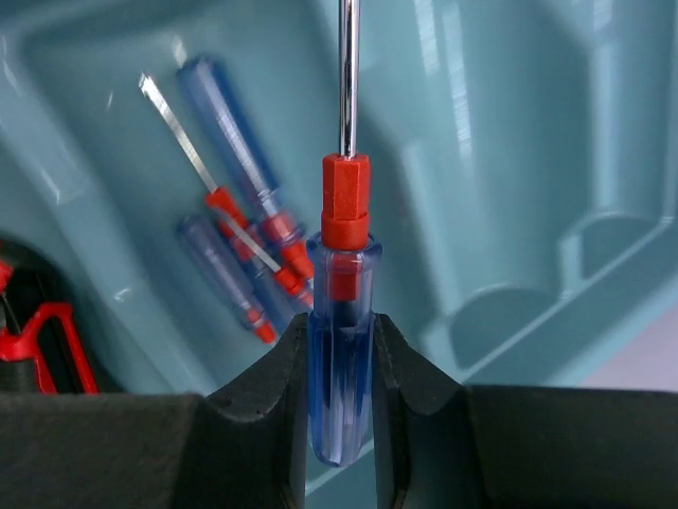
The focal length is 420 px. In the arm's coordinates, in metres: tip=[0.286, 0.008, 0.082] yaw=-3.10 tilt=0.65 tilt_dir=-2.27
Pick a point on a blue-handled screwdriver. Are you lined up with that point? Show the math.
Blue-handled screwdriver: pixel (341, 319)
Where the gripper would land if lowered straight down: (270, 254)
Offset right in the picture ≈ -0.009 m, ignoring height (the point only appears right of the landing spot because of the viewpoint)
Offset up in the picture ≈ 0.014 m, ignoring height (the point only appears below the landing spot because of the viewpoint)
Picture right, in the arm's axes = (cos(yaw), sin(yaw)) = (cos(-3.10), sin(-3.10)) = (-0.999, -0.042)
Picture up, in the arm's axes = (-sin(yaw), cos(yaw)) = (0.042, -0.999)
Move = offset right × picture right + offset up × picture up = -0.009 × (-0.999, -0.042) + 0.014 × (0.042, -0.999) = (0.010, -0.014) m
New position = tip + move = (0.286, 0.008) + (0.010, -0.014) = (0.296, -0.006) m
Distance to move = √(0.010² + (-0.014)²) = 0.017 m
Lined up (within 0.02 m)? 0.017 < 0.02, so yes
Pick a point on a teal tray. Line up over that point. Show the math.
Teal tray: pixel (509, 159)
Where the gripper would land if lowered straight down: (270, 254)
Offset right in the picture ≈ 0.155 m
Offset up in the picture ≈ 0.037 m
Picture right, in the arm's axes = (cos(yaw), sin(yaw)) = (cos(-3.10), sin(-3.10)) = (-0.999, -0.042)
Picture up, in the arm's axes = (-sin(yaw), cos(yaw)) = (0.042, -0.999)
Move = offset right × picture right + offset up × picture up = 0.155 × (-0.999, -0.042) + 0.037 × (0.042, -0.999) = (-0.153, -0.043) m
New position = tip + move = (0.286, 0.008) + (-0.153, -0.043) = (0.133, -0.035) m
Distance to move = √((-0.153)² + (-0.043)²) = 0.159 m
Lined up before the move (within 0.02 m)? 0.159 ≥ 0.02, so no
